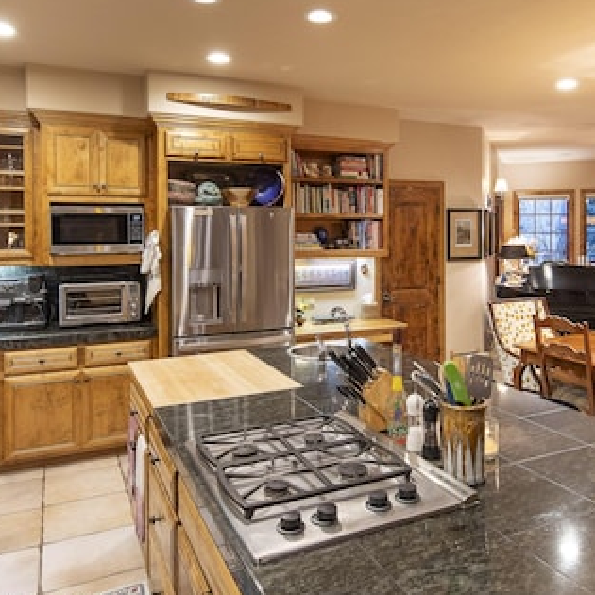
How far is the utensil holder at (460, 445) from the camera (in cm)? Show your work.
Edges: (477, 404), (474, 487)
Real span ≈ 20.7 cm
Apparent span = √((477 − 474)² + (487 − 404)²) = 83 px
Focal length ≈ 600 px
Distance from the camera = focal length × real span / apparent span = 600 × 20.7 / 83 = 149.6 cm
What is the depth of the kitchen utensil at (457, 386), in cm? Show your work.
Edges: (446, 360), (464, 406)
Real span ≈ 12.3 cm
Apparent span = √((464 − 446)² + (406 − 360)²) = 49 px
Distance from the camera = focal length × real span / apparent span = 600 × 12.3 / 49 = 150.6 cm
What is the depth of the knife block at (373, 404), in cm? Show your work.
Edges: (380, 368), (377, 431)
Real span ≈ 19.5 cm
Apparent span = √((380 − 377)² + (431 − 368)²) = 63 px
Distance from the camera = focal length × real span / apparent span = 600 × 19.5 / 63 = 185.7 cm
